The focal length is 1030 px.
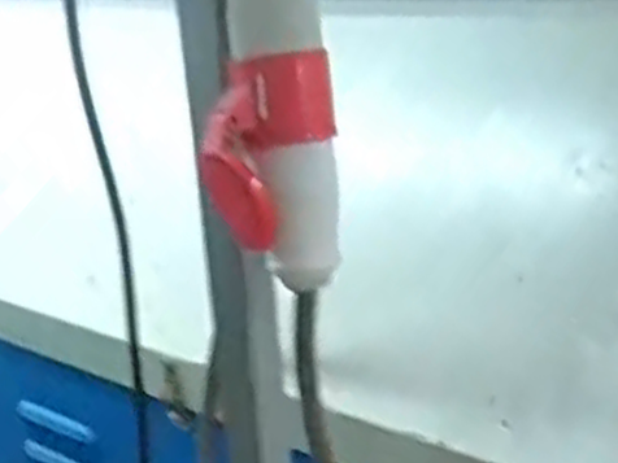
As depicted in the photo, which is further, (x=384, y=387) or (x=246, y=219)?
(x=384, y=387)

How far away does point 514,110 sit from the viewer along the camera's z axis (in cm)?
97.5

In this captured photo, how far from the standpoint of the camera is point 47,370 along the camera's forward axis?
1009 mm

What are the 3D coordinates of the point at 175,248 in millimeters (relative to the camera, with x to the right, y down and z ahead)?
(-114, 14, 872)

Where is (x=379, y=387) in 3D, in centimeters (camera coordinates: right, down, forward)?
(5.0, 11.2, 74.1)

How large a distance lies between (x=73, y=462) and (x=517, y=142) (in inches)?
21.53

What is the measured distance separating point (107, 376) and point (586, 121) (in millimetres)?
492

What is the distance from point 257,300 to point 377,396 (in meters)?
0.16

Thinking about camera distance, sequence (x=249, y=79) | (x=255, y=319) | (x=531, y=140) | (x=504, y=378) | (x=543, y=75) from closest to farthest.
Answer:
(x=249, y=79)
(x=255, y=319)
(x=504, y=378)
(x=543, y=75)
(x=531, y=140)

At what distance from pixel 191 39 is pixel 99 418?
1.691ft

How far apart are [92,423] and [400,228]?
0.46 meters

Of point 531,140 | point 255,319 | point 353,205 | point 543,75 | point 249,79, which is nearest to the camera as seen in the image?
point 249,79

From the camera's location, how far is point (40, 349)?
3.245 feet

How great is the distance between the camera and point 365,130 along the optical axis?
1.15 meters

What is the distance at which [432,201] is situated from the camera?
1187 millimetres

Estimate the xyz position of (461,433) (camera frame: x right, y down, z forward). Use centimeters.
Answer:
(10.3, 13.7, 70.5)

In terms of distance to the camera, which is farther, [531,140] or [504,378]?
[531,140]

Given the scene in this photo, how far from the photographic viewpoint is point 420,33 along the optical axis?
94.4 centimetres

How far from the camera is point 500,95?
3.156 ft

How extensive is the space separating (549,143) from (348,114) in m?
0.24

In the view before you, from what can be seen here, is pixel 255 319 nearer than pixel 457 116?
Yes

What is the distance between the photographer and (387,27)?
3.174ft

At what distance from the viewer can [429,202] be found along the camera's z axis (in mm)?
1195
